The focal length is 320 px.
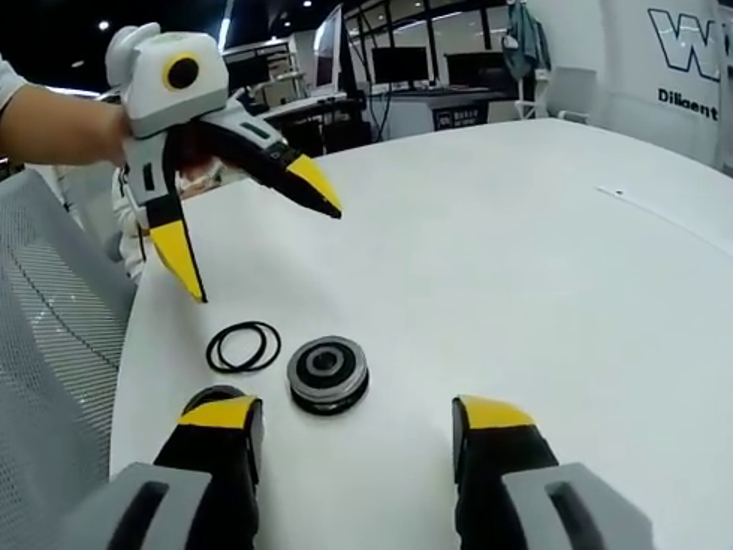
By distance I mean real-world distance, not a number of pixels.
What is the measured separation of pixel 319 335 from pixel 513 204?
10.43 inches

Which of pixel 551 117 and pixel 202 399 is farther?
pixel 551 117

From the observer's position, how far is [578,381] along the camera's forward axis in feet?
0.457

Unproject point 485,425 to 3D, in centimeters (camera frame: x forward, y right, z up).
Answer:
(8.7, 3.8, -4.8)

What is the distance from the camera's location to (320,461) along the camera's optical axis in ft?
0.425

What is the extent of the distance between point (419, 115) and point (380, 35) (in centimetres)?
315.8

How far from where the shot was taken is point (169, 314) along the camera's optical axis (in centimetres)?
23.5

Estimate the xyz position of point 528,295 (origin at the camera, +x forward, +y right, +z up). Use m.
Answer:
(0.204, 0.115, -0.016)

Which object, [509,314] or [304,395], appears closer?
[304,395]

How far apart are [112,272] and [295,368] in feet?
0.868

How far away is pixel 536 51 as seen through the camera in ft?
5.072

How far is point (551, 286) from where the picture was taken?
0.208 m

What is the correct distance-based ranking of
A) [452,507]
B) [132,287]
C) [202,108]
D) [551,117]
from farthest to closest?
1. [551,117]
2. [132,287]
3. [202,108]
4. [452,507]

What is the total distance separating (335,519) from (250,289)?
19.5 cm

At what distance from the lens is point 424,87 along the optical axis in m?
2.407

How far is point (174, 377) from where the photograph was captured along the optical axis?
177 millimetres

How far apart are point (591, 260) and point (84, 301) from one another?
0.455 meters

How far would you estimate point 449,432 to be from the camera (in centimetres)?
13.4

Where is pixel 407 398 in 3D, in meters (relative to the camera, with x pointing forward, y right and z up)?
(0.155, 0.022, -0.064)

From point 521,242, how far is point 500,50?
344.0 cm

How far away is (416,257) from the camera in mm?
264

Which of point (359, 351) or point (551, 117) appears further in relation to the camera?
point (551, 117)

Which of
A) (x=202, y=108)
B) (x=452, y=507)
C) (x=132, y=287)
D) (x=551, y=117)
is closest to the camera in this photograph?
(x=452, y=507)
